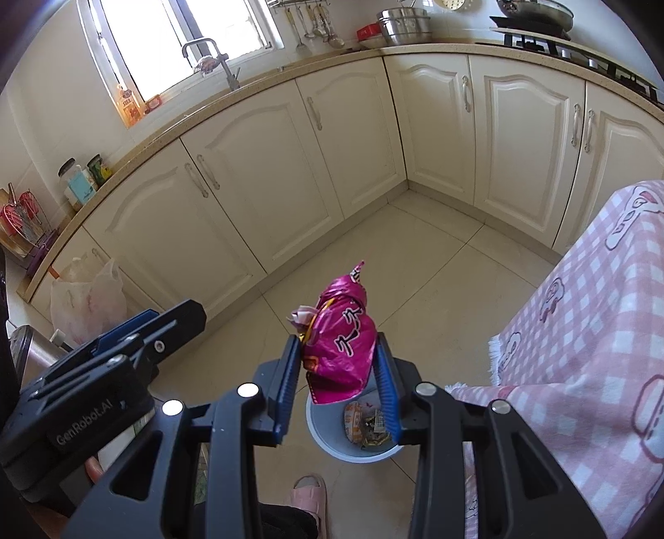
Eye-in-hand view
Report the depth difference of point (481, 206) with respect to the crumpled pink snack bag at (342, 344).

85.9 cm

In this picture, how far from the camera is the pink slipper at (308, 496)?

51.8 cm

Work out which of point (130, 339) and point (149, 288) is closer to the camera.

point (130, 339)

